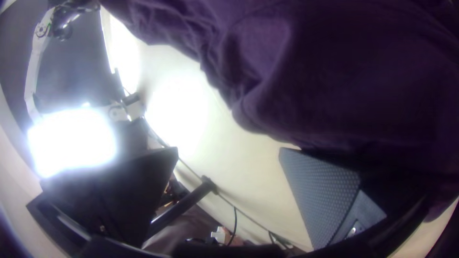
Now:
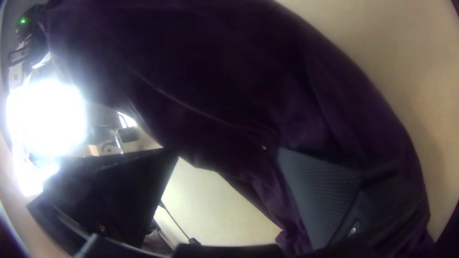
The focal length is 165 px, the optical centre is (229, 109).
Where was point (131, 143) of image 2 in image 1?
[134, 103]
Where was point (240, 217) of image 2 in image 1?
[205, 98]
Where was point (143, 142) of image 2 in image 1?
[142, 97]
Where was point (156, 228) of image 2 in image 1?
[188, 195]
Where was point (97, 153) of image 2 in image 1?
[106, 123]
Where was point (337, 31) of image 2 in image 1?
out of view
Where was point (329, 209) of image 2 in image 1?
on the gripper
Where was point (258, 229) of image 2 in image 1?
[223, 102]
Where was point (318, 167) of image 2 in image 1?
on the gripper
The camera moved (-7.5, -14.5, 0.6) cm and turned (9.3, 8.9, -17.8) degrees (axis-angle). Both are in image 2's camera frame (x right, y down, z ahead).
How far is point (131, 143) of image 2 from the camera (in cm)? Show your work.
In image 1: (134, 103)
Lens distortion: too large to triangulate
Estimated depth ≈ 40.0 cm
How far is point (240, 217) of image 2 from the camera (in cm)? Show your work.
In image 1: (205, 98)
Lens distortion: too large to triangulate
Estimated depth ≈ 19.2 cm
